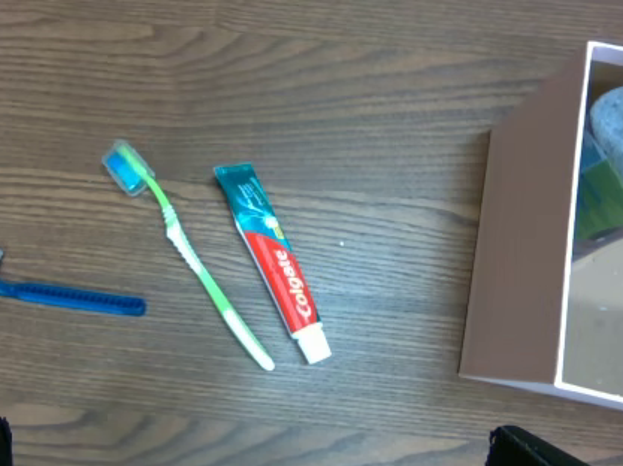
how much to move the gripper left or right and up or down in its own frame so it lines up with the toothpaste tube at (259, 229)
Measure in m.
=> Go 0.005 meters right and 0.045 meters down.
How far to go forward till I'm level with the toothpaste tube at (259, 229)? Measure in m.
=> Around 0.230 meters forward.
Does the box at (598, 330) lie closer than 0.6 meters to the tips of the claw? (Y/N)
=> Y
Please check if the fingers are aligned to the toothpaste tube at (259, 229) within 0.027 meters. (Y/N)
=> N
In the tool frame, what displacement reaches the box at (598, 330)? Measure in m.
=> Shift 0.237 meters right, 0.110 meters down and 0.207 meters forward.
